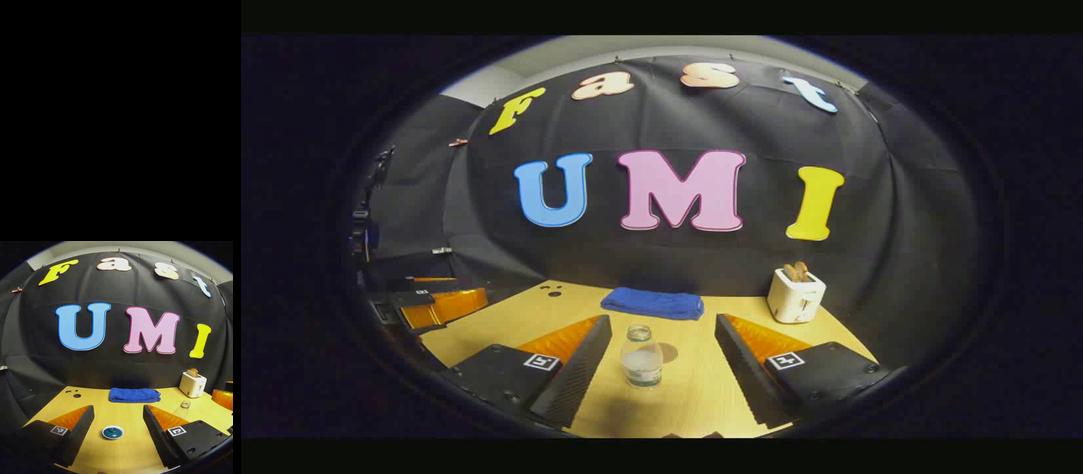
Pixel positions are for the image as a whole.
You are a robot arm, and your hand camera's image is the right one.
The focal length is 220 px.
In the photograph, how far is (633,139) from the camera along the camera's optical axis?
54.3cm

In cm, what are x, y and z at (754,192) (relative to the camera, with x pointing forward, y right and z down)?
(53.7, 25.7, -15.9)

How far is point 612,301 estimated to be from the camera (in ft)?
1.98

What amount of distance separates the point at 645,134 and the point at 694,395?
0.72 m

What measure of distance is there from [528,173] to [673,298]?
69.1cm

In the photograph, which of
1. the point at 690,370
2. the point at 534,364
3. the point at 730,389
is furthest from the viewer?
the point at 690,370

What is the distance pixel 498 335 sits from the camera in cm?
36.8

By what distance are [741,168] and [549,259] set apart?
0.74 m

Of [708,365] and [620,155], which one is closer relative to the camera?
[708,365]

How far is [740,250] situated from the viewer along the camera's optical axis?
59.6 cm

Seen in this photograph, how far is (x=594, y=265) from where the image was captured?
69.1cm

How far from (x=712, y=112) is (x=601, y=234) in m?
0.55

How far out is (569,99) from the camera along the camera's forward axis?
0.52 meters

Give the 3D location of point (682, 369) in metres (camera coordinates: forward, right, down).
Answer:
(0.350, 0.037, 0.291)

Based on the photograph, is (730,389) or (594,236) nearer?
(730,389)

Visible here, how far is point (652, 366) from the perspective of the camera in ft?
0.80

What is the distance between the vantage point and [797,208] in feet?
1.72
